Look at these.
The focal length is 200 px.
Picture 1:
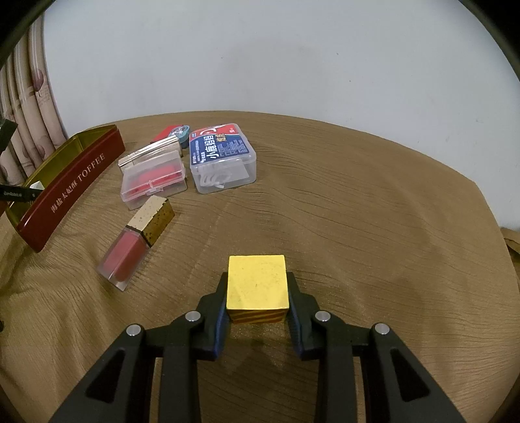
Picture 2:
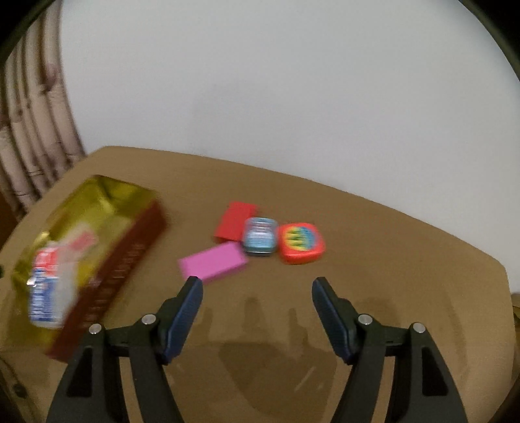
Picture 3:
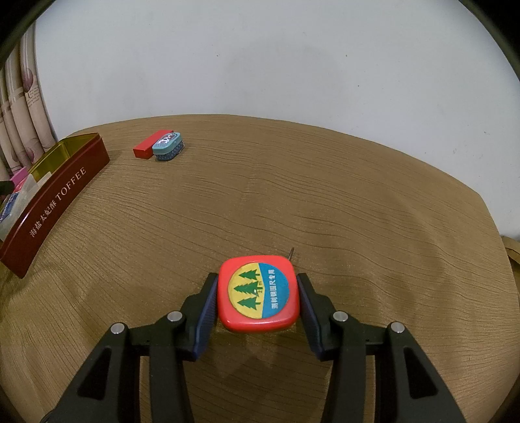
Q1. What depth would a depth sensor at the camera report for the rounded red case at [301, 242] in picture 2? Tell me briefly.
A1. About 213 mm from the camera.

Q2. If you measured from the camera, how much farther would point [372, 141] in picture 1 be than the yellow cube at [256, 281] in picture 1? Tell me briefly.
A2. I'd say 173 mm.

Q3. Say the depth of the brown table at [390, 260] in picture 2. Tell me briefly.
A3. Maybe 216 mm.

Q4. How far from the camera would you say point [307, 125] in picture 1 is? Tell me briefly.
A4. It's 295 mm away.

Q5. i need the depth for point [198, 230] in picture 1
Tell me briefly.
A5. It's 159 mm away.

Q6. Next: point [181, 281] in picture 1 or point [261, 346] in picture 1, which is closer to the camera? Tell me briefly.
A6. Point [261, 346] in picture 1, it seems.

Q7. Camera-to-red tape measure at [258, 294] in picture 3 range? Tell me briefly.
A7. About 104 mm from the camera.

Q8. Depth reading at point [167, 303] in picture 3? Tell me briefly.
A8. That's 125 mm.

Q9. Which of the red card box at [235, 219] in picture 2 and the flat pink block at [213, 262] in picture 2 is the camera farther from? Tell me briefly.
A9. The red card box, I'd say.

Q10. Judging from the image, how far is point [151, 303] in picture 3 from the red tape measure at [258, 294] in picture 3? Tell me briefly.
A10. Just about 83 mm.

